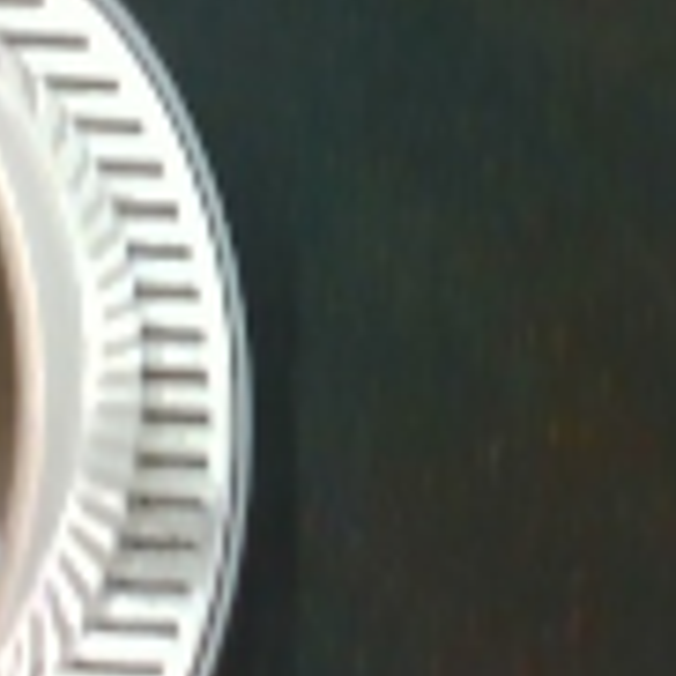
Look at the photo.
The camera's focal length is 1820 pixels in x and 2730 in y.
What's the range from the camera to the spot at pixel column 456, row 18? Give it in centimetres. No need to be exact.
About 40cm
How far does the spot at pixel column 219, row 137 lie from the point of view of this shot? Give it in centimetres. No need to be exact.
About 41cm
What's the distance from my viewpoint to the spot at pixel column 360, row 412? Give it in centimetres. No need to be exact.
About 40cm
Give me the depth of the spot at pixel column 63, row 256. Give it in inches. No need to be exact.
About 13in
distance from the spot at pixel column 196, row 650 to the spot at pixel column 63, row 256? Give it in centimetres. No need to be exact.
About 7cm
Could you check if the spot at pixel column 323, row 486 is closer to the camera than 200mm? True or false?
False
